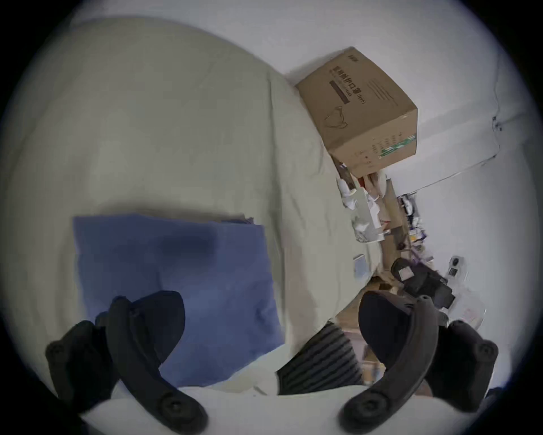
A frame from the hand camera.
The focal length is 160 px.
what depth is the spot at pixel (336, 84) at
Give it in cm. Digits only.
63.7
Let me know the depth of the spot at pixel (315, 232). Give it in cm. Digits only.
37.1
Give the range difference of the spot at pixel (269, 136) relative to the spot at pixel (202, 229). Give it in cm. Digits only.
19.8
Distance of the spot at pixel (178, 204) from the lens? Give it in cm. Digits only.
17.4
Work out how far the spot at pixel (336, 84) is from the spot at pixel (321, 153). Give it in cm. Digits only.
50.4
Less than 28 cm from the camera: is that where the spot at pixel (321, 153) is? Yes or no?
No.
What is the Euclidean distance between the spot at pixel (178, 204) and the spot at pixel (269, 136)? Give it in cm. Digits only.
28.2
